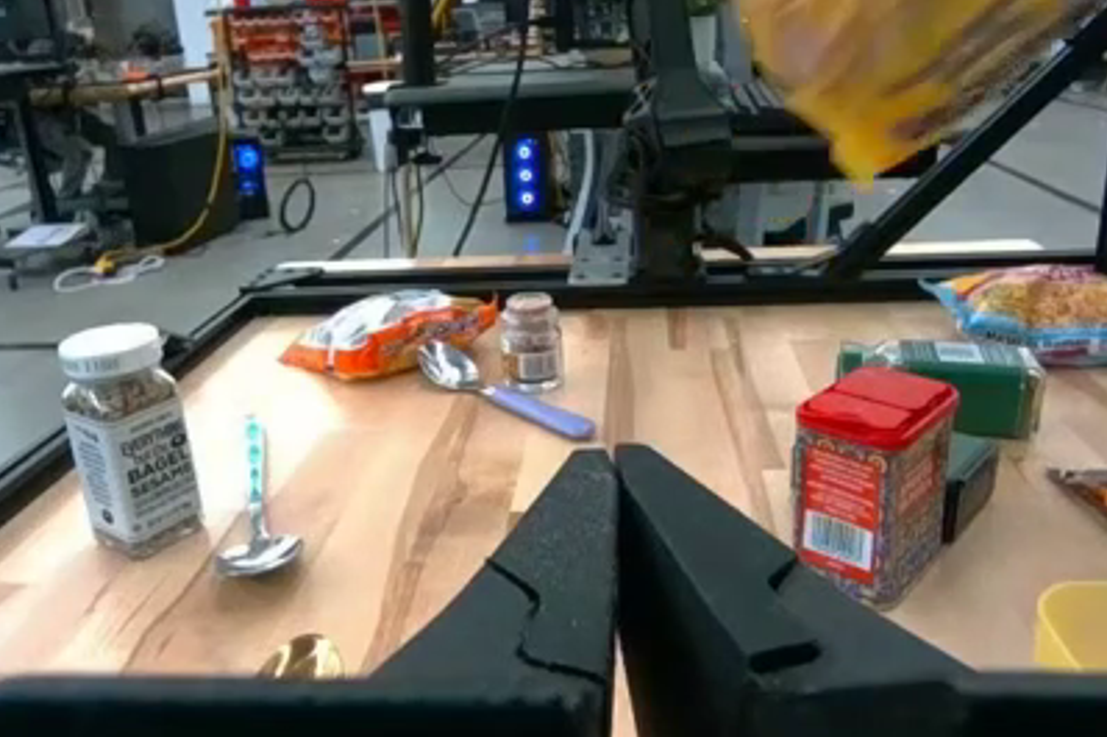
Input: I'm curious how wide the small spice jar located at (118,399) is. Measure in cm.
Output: 5.4 cm
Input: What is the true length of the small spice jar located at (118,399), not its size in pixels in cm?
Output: 11.3 cm
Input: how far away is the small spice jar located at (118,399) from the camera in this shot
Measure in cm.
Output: 42.5 cm
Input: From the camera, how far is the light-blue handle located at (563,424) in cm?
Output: 54.9 cm
